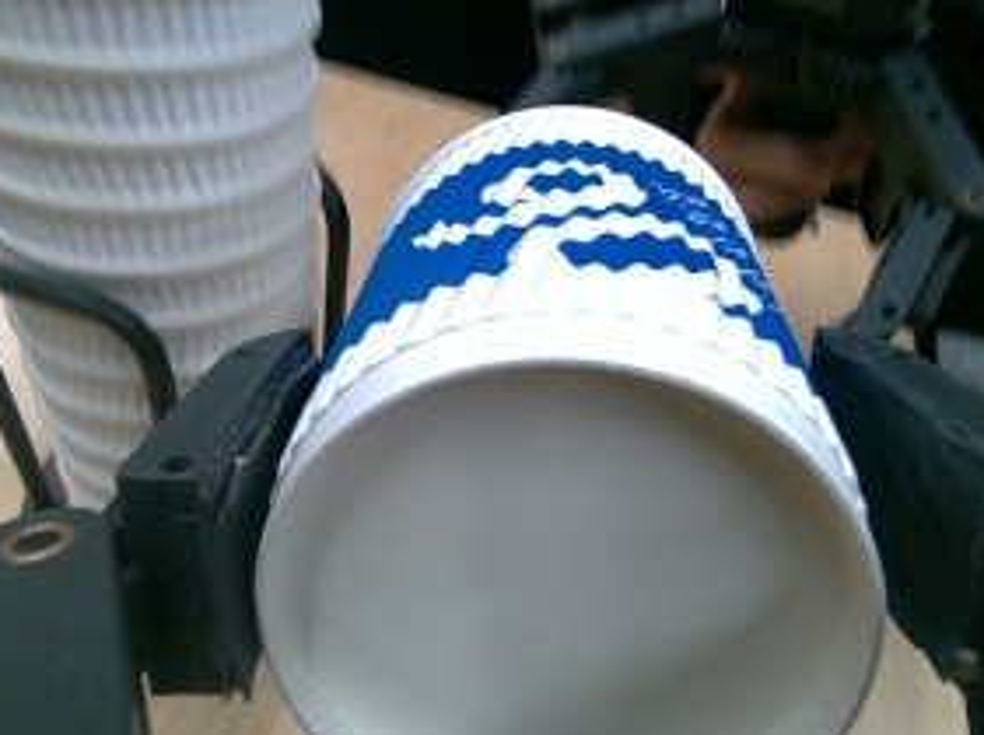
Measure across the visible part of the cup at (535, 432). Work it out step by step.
Real size ≈ 5.0 cm
Endpoints: (295, 432), (835, 432)
Apparent size = 835 - 295 = 540 px
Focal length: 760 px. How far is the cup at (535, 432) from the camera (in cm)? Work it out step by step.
Distance = focal length × real size / apparent size = 760 × 5.0 / 540 = 7.0 cm
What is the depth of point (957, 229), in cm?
15.6
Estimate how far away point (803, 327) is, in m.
0.411
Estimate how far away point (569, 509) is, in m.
0.071
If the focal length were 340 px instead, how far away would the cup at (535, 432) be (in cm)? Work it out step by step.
Distance = focal length × real size / apparent size = 340 × 5.0 / 540 = 3.1 cm
